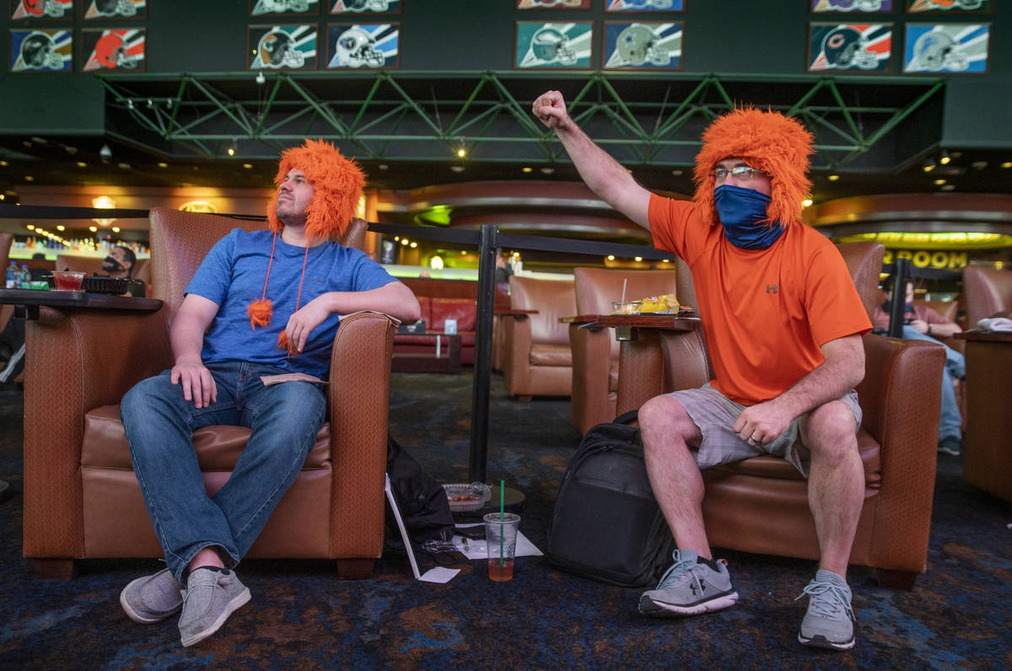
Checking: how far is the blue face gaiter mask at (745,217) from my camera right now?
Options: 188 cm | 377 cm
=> 188 cm
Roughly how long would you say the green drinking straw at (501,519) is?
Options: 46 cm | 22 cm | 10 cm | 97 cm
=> 22 cm
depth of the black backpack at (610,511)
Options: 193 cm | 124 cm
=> 193 cm
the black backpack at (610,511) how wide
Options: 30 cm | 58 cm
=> 30 cm
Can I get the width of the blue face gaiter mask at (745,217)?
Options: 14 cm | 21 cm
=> 21 cm
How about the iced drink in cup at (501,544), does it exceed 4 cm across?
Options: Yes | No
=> Yes
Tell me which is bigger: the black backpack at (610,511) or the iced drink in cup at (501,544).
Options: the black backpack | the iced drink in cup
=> the black backpack
